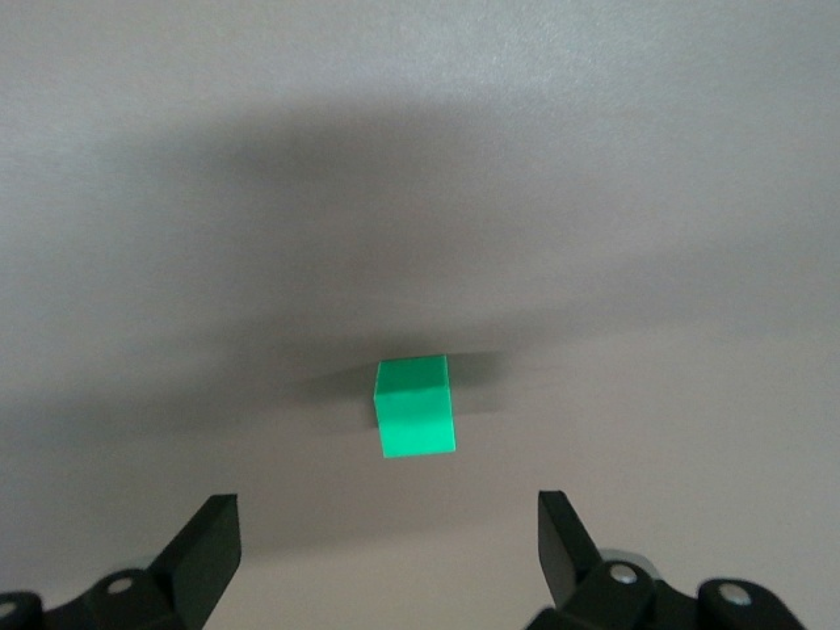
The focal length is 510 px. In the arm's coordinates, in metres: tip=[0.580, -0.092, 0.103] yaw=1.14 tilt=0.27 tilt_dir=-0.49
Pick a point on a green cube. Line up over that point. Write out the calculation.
Green cube: pixel (414, 406)
Where the gripper would land: (401, 374)
Gap right in the picture ≈ 0.006 m
Gap up in the picture ≈ -0.010 m
Picture right, in the arm's axes = (cos(yaw), sin(yaw)) = (cos(1.14), sin(1.14)) = (0.418, 0.909)
Picture up, in the arm's axes = (-sin(yaw), cos(yaw)) = (-0.909, 0.418)
Move = gap right * picture right + gap up * picture up = 0.006 * (0.418, 0.909) + (-0.010) * (-0.909, 0.418) = (0.012, 0.001) m
Goal = tip + move = (0.580, -0.092) + (0.012, 0.001) = (0.592, -0.091) m
Length of the move = sqrt(0.012^2 + 0.001^2) = 0.012 m
Lined up before moving (within 0.02 m)? 0.012 < 0.02, so yes
